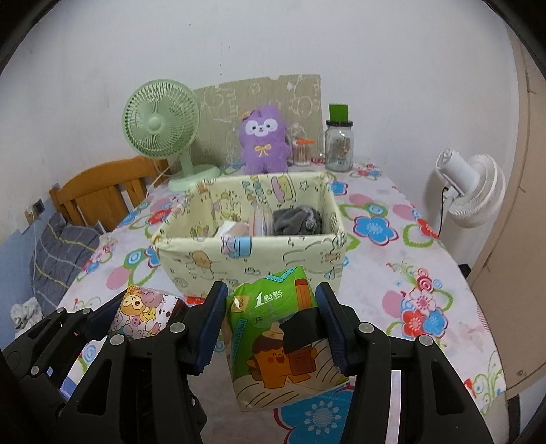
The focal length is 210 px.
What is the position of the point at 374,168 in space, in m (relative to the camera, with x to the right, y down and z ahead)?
(0.303, -0.191, 0.541)

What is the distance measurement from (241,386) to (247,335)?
0.086 ft

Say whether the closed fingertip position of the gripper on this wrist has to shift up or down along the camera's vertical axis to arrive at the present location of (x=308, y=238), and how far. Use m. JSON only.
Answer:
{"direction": "up", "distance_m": 0.033}

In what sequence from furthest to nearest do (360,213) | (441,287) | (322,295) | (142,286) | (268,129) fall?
(268,129) → (360,213) → (142,286) → (441,287) → (322,295)

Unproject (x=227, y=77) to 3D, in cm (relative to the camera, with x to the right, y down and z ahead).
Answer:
(-13.5, -48.2, 50.7)

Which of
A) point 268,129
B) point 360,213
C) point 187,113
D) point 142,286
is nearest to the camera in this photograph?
point 142,286

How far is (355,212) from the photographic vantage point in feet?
1.21

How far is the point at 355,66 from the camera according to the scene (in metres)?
0.45

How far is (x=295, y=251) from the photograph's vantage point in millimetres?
177

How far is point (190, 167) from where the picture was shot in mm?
574

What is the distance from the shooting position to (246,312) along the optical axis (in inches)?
4.03

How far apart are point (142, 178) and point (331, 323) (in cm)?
86.4

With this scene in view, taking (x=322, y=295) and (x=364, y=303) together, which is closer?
(x=322, y=295)

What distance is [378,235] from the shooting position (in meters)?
0.31

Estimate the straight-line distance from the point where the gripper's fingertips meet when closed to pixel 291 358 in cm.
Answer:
5.2

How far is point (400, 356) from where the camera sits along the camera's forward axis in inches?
2.39

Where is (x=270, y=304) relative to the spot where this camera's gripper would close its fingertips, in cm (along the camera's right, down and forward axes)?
(-0.1, -0.1, -2.6)

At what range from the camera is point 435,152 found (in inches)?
22.51

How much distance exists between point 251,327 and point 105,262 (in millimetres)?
401

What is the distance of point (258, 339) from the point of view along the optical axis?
0.299 ft

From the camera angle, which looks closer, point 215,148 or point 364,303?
point 364,303

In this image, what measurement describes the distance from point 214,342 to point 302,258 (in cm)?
11.5

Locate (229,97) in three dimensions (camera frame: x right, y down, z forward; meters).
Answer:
(-0.130, -0.427, 0.549)

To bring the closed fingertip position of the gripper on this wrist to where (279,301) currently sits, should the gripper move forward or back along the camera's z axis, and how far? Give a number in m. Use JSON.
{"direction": "back", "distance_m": 0.026}

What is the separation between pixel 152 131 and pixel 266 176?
34.0 cm

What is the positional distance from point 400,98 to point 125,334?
2.699ft

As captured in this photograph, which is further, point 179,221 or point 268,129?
point 268,129
